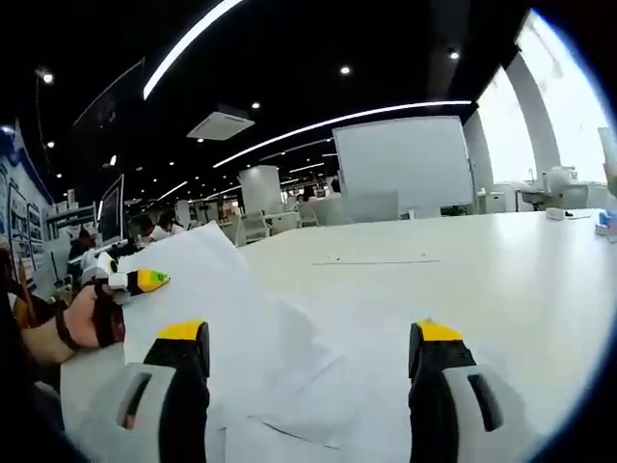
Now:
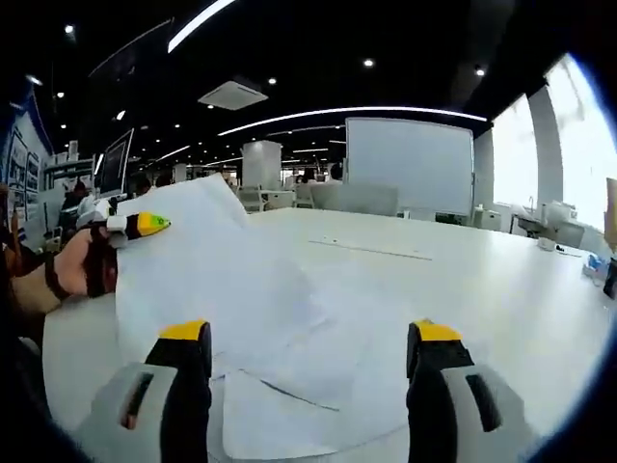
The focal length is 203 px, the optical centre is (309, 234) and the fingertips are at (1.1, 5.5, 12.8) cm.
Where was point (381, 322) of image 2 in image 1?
[388, 343]
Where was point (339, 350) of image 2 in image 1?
[344, 383]
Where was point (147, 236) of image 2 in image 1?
[149, 292]
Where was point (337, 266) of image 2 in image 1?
[340, 288]
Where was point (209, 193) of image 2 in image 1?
[204, 242]
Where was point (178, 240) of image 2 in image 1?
[179, 293]
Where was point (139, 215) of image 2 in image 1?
[138, 272]
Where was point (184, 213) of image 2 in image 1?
[182, 266]
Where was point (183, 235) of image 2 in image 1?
[183, 287]
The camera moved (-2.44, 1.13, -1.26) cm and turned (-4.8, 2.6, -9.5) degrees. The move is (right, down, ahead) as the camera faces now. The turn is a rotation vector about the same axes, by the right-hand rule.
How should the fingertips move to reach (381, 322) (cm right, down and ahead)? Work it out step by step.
In image 1: (388, 343)
Lens distortion: large, but it mostly cancels out here
With the camera's turn undone = (388, 343) rotated by (4.8, -2.6, 9.5) degrees = (358, 331)
Disparity in x = 358 - 381 = -23 px
Pixels from centre = 358 - 309 = 49 px
Depth = (focal length · move right - pixels from centre · move ahead) / disparity = (203 · (-2.44) - 49 · (-1.26)) / (-23) = (-495.32 - (-61.74)) / (-23) = -433.58 / (-23) = 18.9 cm
Right of the camera ≈ 7.5 cm
Down from the camera ≈ 9.2 cm
Offset = (right, down, depth) - fingertips = (7.5, 9.2, 18.9) - (1.1, 5.5, 12.8) = (6.4, 3.7, 6.1) cm
Between the fingers? no
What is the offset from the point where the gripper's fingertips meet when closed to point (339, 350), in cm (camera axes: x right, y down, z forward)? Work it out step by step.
In image 1: (344, 383)
Lens distortion: too large to triangulate
Depth ≈ 15.6 cm
Right of the camera ≈ 2.7 cm
Down from the camera ≈ 10.2 cm
Offset = (right, down, depth) - fingertips = (2.7, 10.2, 15.6) - (1.1, 5.5, 12.8) = (1.6, 4.7, 2.8) cm
Between the fingers? no
